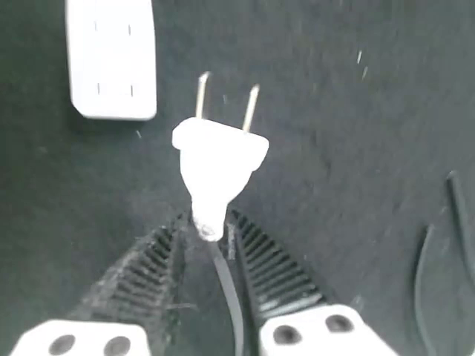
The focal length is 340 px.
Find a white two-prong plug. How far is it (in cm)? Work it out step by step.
Location: (220, 155)
Edges: (173, 133), (251, 172)
Span in pixels = sqrt((251 - 173)^2 + (172 - 133)^2) = 87 px
Real span: about 3.1 cm
Distance from the camera = focal length * real span / span in pixels = 340 * 3.1 / 87 = 12.1 cm
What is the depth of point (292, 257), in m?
0.10
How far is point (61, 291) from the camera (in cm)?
15.2
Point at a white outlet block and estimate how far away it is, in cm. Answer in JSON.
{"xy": [111, 33], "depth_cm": 12.4}
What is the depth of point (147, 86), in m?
0.13
